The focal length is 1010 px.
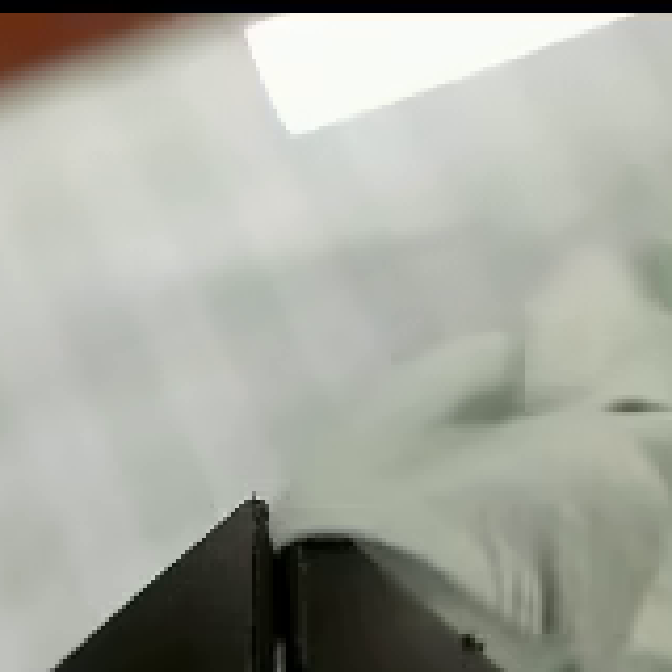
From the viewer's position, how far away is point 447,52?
594 mm

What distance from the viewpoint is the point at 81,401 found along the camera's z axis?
0.508m

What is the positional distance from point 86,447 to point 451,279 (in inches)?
8.42

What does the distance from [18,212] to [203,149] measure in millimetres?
105

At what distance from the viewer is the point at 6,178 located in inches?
21.21

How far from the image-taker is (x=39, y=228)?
533 mm

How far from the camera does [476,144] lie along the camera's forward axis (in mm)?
580

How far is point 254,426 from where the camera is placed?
1.690 feet

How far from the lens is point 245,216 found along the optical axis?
54.9 cm

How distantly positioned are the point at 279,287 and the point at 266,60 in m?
0.136

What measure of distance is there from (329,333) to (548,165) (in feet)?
0.532

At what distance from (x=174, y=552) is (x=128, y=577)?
0.99 inches

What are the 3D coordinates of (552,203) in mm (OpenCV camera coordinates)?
(121, -74, 575)

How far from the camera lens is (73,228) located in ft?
1.756

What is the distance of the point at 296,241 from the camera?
549 mm

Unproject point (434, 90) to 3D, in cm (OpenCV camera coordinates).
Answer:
(5.6, -14.0, 58.6)

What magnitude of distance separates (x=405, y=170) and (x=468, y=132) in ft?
0.146

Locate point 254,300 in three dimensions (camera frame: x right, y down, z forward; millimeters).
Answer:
(-44, -19, 536)
